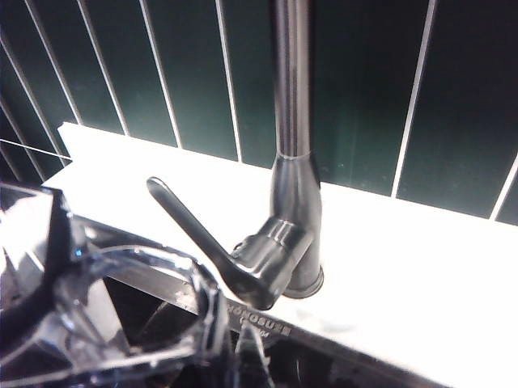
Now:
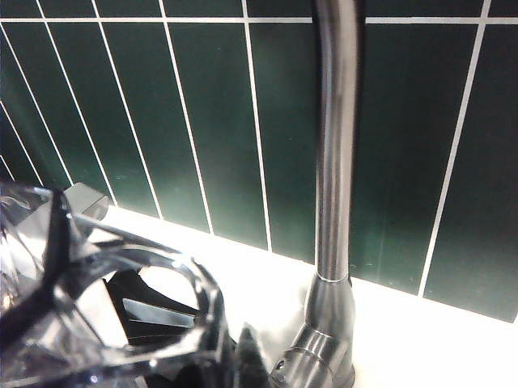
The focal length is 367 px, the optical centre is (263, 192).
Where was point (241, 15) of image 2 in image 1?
out of view
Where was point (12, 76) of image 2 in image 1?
out of view
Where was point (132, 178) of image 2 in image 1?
[92, 88]
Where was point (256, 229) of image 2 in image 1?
[225, 136]
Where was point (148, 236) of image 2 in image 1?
[114, 154]
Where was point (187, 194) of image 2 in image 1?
[149, 100]
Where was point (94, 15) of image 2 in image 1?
out of view
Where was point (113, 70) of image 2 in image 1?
out of view
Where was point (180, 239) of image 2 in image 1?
[147, 156]
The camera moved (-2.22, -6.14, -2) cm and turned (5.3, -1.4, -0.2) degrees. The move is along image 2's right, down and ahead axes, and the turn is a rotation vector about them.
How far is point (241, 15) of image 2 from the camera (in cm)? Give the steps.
Match in image 1: out of view, so can't triangulate
Depth ~ 27.1 cm
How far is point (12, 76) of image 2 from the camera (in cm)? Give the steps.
Match in image 1: out of view, so can't triangulate
Depth ~ 44.6 cm
